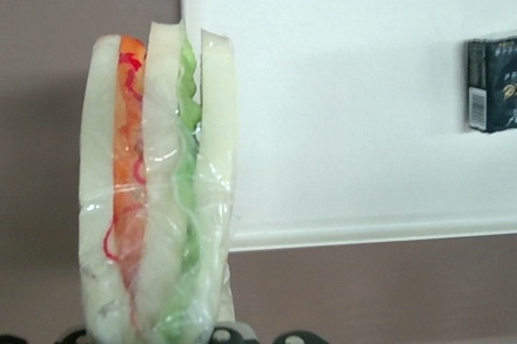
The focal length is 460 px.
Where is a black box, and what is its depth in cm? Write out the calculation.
Pixel: (508, 68)
Opposite edges: (507, 36), (507, 128)
Size in pixels = 128 - 36 = 92 px
Real size ≈ 7.1 cm
Distance = focal length * real size / size in pixels = 460 * 7.1 / 92 = 35.5 cm
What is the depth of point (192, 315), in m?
0.113
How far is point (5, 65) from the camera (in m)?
0.324
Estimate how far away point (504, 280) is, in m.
0.417
